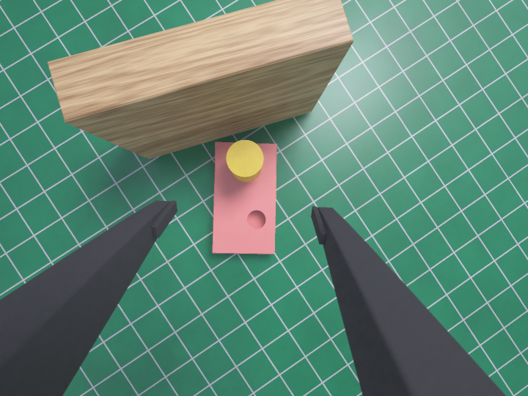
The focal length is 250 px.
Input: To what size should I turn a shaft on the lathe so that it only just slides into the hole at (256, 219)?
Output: 0.017 m
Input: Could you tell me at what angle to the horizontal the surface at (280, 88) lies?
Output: 90°
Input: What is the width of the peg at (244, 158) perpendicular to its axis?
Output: 0.028 m
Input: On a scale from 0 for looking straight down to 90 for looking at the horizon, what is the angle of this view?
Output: 3°
